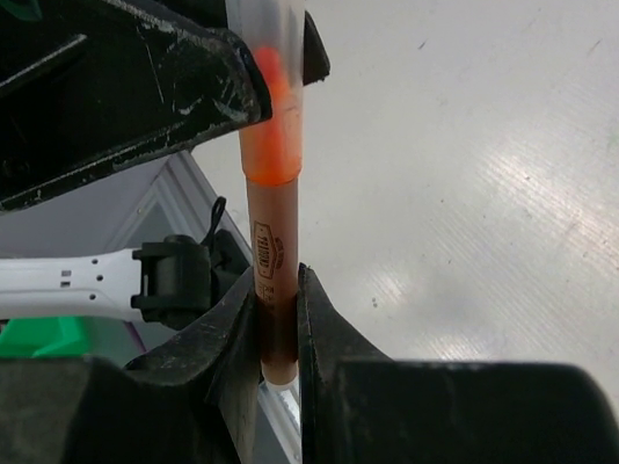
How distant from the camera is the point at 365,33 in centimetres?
54.4

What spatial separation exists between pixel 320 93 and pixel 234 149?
15.0 centimetres

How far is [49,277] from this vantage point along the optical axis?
16.03 inches

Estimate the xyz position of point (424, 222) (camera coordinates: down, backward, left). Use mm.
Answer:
(-10, -443, -111)

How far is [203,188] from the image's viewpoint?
653 millimetres

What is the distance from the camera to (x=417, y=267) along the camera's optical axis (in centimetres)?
43.7

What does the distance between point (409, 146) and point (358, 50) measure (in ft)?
0.509

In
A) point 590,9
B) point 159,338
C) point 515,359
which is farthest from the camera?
point 159,338

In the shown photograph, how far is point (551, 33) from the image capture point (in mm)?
412

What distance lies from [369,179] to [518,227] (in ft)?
0.530

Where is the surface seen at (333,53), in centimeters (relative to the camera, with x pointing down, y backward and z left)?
(-22.4, -56.8, -3.0)

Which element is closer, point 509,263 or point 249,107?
point 249,107

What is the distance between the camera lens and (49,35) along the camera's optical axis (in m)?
0.087

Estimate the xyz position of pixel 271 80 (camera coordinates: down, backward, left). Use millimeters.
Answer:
(-27, -81, 7)

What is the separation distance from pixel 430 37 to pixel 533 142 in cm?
17.1

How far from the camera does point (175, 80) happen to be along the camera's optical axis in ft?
0.248

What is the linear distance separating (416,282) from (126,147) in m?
0.376

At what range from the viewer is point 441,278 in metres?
0.421

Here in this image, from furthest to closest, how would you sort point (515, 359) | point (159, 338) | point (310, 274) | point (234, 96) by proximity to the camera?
1. point (159, 338)
2. point (515, 359)
3. point (310, 274)
4. point (234, 96)

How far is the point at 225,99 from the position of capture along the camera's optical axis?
0.238 feet

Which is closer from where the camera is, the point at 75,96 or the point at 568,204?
the point at 75,96

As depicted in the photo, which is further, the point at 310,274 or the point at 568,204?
the point at 568,204

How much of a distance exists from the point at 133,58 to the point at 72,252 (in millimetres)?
750
